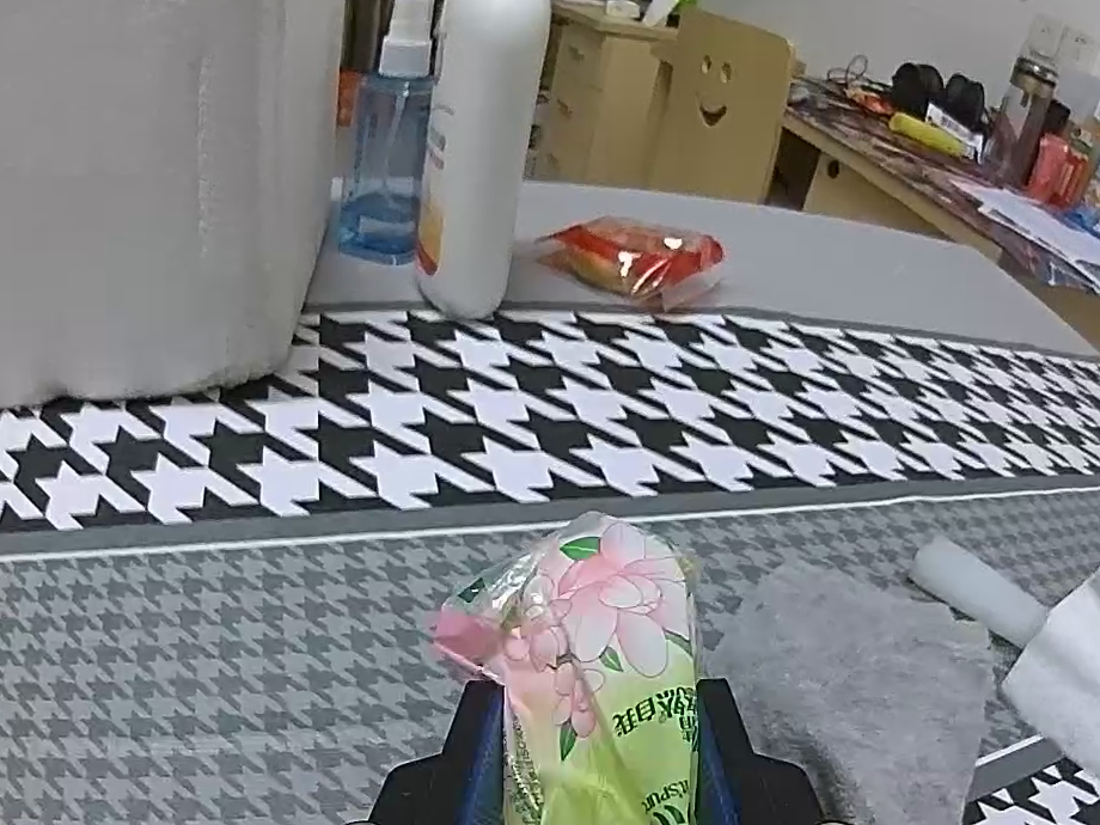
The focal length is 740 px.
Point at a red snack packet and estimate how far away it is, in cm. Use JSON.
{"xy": [658, 269], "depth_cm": 31.7}
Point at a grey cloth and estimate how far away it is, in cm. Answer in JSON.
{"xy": [863, 684], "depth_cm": 14.8}
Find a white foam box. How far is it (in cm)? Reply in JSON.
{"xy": [73, 145], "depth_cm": 15.0}
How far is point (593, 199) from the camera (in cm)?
42.2
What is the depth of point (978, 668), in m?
0.151
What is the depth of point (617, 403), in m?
0.269
